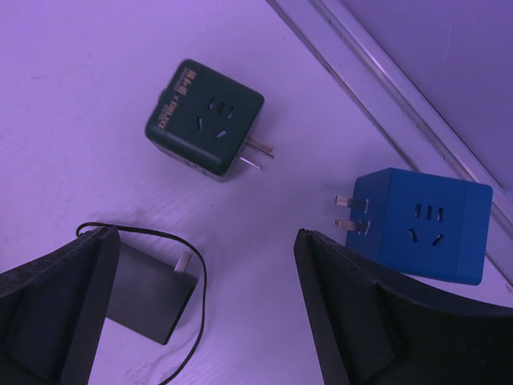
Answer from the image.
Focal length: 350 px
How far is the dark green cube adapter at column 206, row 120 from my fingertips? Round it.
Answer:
about 8 cm
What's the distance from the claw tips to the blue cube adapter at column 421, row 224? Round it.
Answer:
about 13 cm
